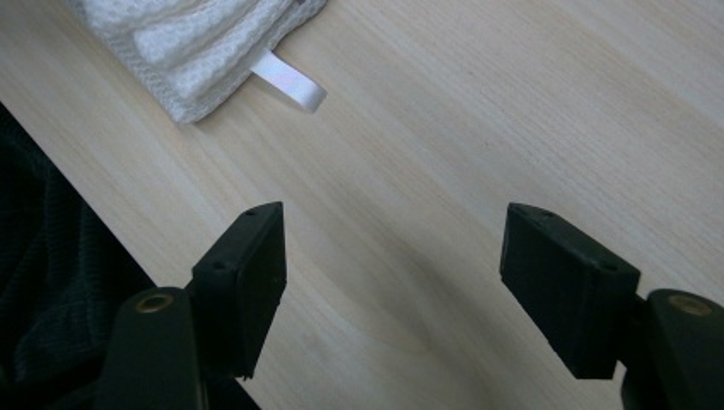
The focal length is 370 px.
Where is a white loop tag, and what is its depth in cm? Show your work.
Pixel: (280, 74)
Edges: (258, 59), (320, 103)
Size in pixels = √((320 − 258)² + (103 − 59)²) = 76 px
Actual size ≈ 3.2 cm
Depth = focal length × actual size / size in pixels = 370 × 3.2 / 76 = 15.6 cm
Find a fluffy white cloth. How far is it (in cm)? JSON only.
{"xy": [192, 45], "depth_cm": 15.9}
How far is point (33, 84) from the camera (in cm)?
17.2
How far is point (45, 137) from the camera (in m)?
0.17
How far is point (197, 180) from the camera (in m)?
0.15
